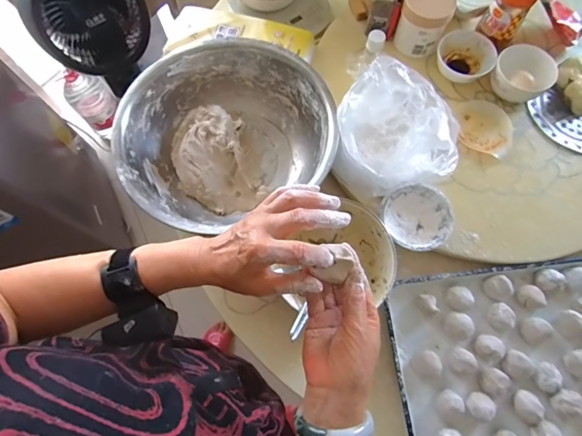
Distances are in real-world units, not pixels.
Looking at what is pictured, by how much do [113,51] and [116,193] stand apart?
2.737 feet

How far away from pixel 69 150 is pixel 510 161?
5.194ft

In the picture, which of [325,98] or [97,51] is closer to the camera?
[325,98]

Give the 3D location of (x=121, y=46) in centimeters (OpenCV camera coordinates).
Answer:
(-42.2, -42.8, 89.7)

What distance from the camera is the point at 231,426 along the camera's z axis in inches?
14.63

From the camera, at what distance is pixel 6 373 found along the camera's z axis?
9.33 inches

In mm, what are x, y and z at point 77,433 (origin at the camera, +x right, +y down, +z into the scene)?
(-130, 132, 220)

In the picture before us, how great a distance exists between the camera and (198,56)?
0.684 m

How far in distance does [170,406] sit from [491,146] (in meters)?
0.692

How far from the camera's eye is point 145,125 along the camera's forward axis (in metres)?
0.679

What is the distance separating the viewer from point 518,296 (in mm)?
619

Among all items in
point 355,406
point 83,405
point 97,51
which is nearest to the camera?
point 83,405

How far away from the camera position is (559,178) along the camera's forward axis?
673 millimetres

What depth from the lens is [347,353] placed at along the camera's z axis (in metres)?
0.316

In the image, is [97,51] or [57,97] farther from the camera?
[57,97]

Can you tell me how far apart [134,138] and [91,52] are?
0.382m

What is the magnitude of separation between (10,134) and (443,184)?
1.556 metres

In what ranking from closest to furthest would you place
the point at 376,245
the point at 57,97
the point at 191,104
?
the point at 376,245 < the point at 191,104 < the point at 57,97

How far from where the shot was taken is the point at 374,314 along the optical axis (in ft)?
1.168

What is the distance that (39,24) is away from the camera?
2.441 feet

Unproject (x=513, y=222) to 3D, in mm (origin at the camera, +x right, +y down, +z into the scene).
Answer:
(398, 9, 642)

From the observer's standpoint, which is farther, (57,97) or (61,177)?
(57,97)

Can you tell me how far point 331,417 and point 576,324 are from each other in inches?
20.16
